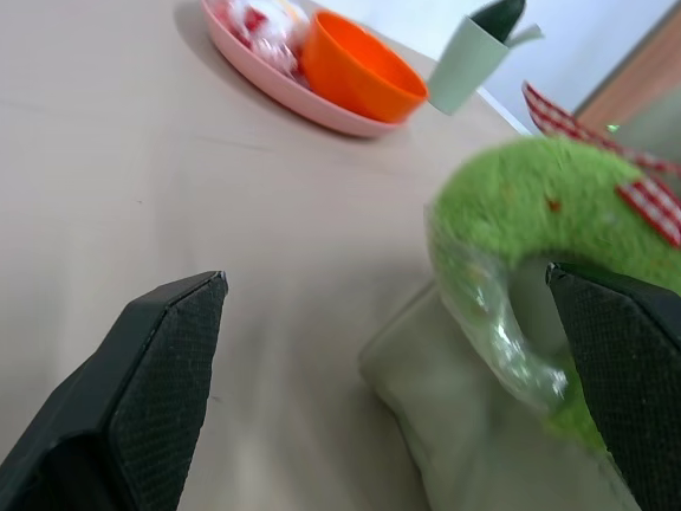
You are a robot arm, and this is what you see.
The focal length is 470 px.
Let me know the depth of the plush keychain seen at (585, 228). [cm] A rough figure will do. approximately 10 centimetres
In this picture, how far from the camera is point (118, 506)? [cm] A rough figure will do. approximately 6 centimetres
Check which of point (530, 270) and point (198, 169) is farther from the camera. point (198, 169)
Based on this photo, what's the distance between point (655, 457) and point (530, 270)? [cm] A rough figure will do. approximately 5 centimetres
